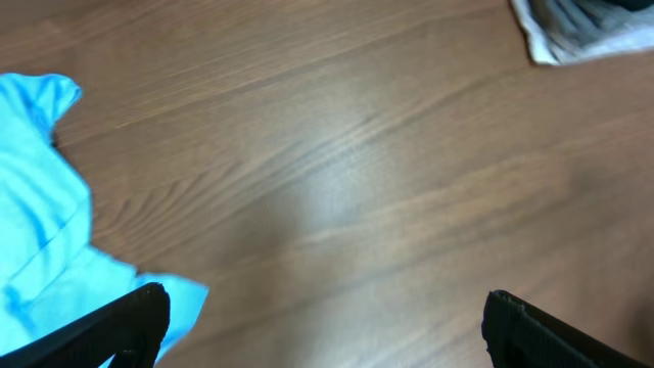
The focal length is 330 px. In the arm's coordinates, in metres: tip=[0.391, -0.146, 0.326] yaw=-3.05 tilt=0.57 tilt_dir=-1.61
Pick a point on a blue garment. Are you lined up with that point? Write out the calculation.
Blue garment: at (62, 279)
Where the gripper would land: (305, 240)
Offset right in the picture: about -0.282 m
Offset up in the picture: about -0.046 m
Picture right, in the arm's axes = (cos(yaw), sin(yaw)) = (cos(-3.05), sin(-3.05)) = (-0.996, -0.091)
Picture up, in the arm's axes = (-sin(yaw), cos(yaw)) = (0.091, -0.996)
Move = offset right * picture right + offset up * picture up = -0.282 * (-0.996, -0.091) + (-0.046) * (0.091, -0.996) = (0.277, 0.071) m
Goal = tip + move = (0.391, -0.146) + (0.277, 0.071) = (0.668, -0.075) m
Length of the move = sqrt(0.277^2 + 0.071^2) = 0.286 m
Lined up (within 0.02 m)? 0.286 >= 0.02, so no
